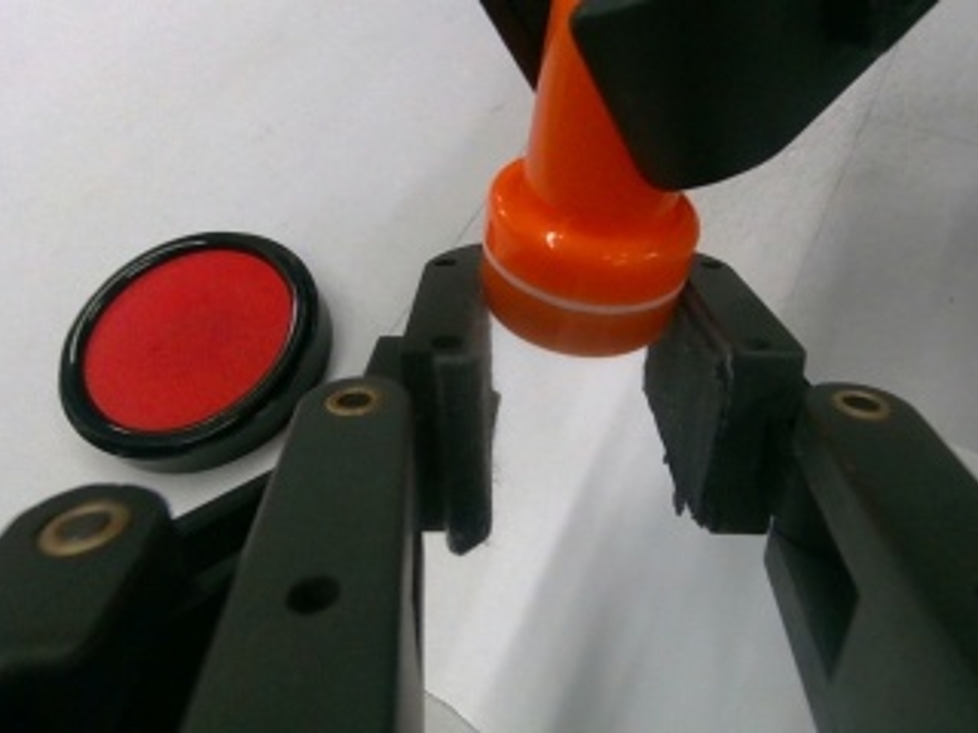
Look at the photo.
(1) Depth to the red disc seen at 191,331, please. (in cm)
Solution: roughly 17.1 centimeters
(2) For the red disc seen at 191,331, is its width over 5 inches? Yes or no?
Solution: no
